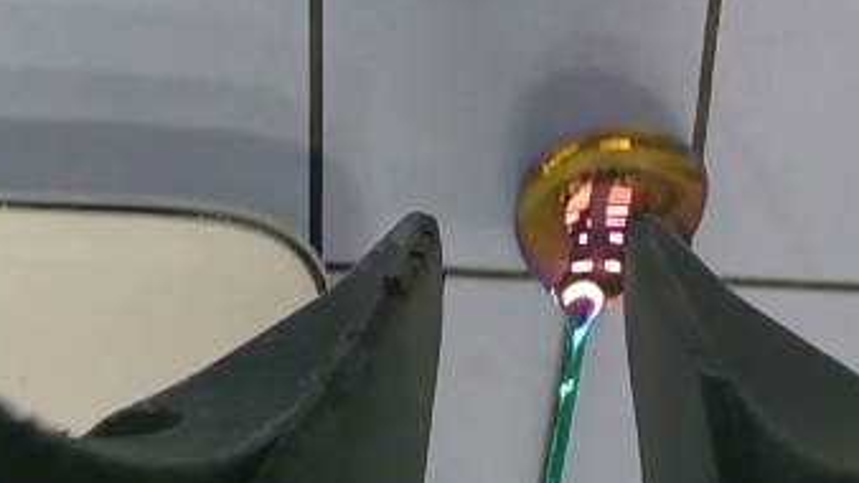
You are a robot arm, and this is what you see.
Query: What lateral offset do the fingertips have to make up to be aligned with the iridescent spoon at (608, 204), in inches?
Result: Maybe 0.6 in right.
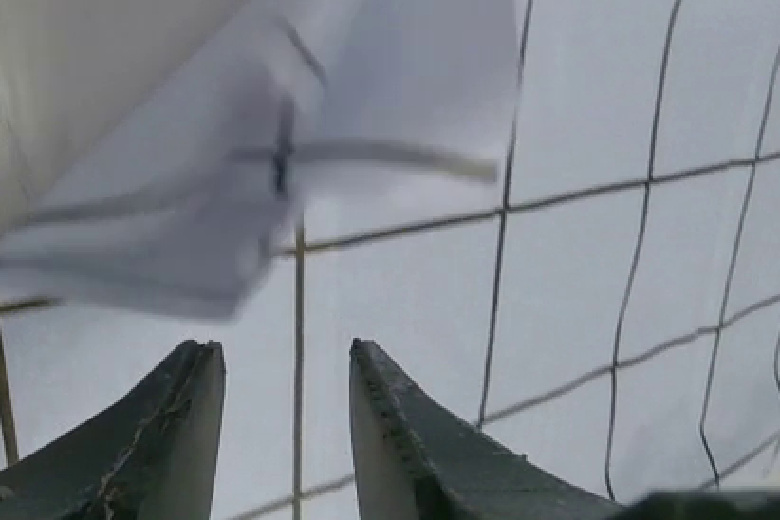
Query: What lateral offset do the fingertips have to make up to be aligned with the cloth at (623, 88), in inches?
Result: Maybe 4.8 in right.
